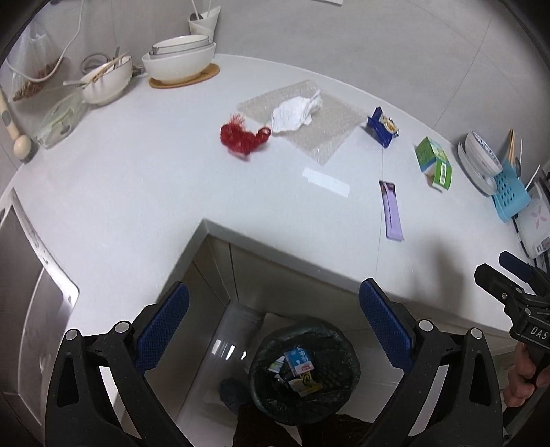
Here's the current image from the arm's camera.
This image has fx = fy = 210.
From the camera, how far is pixel (406, 227)? A rough figure will do. 10 in.
In three-dimensional space, how far apart are pixel (406, 227) and pixel (251, 235)? A rough figure will do. 9 in.
Which of pixel (328, 218) and pixel (108, 124) is at the greater distance from the camera? Pixel (108, 124).
Give the depth of pixel (142, 211) relative to the camera. A rough figure will do. 9 in.
